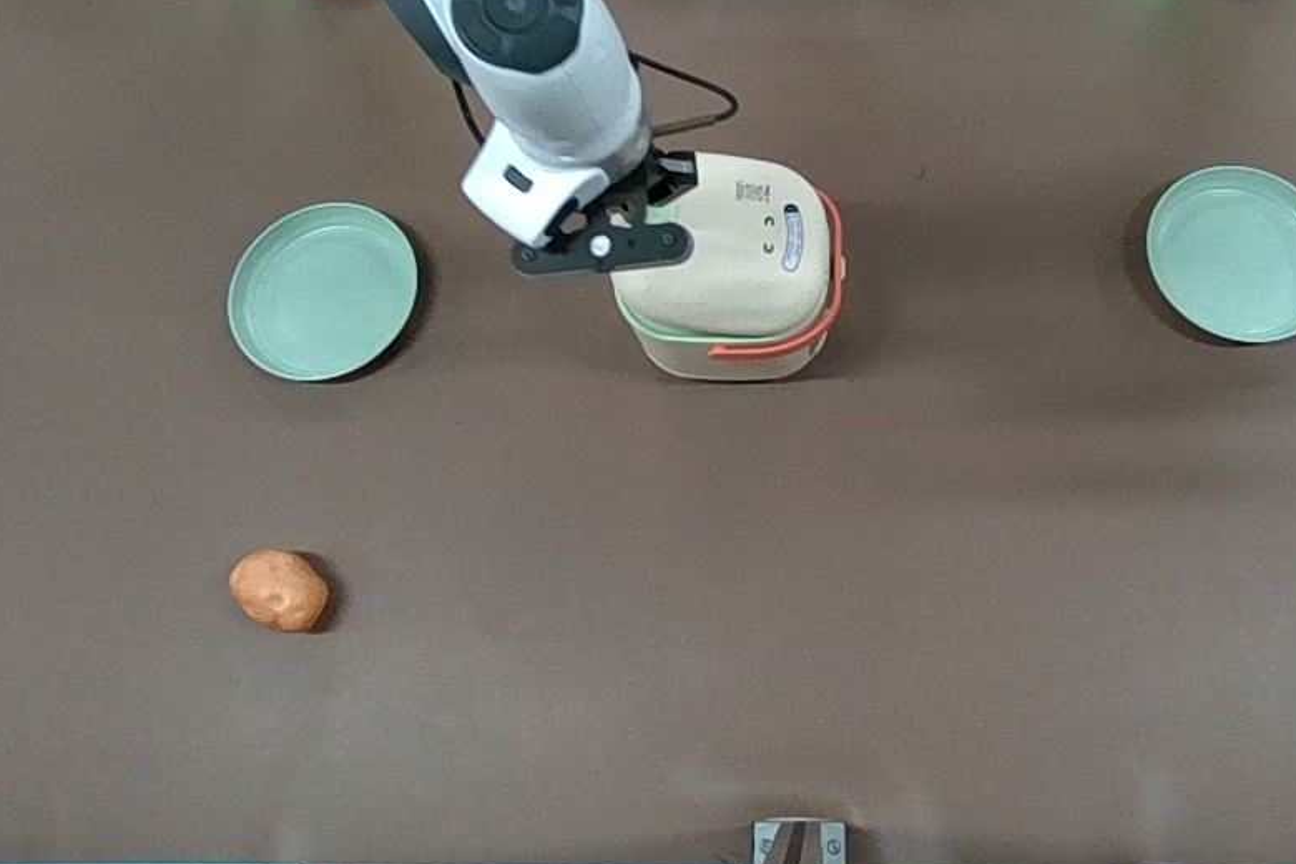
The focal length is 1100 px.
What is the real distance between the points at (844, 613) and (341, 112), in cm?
78.6
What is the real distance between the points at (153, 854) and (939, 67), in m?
1.092
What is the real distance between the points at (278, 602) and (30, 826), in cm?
29.2
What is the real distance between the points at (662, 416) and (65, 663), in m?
0.605
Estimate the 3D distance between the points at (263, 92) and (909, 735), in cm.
98.5
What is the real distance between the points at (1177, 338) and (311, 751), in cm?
92.2
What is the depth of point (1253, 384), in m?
1.104
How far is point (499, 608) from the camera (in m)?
1.043
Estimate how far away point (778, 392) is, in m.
1.109
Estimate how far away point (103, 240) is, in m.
1.190
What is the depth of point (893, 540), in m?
1.061
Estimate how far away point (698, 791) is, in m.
0.979
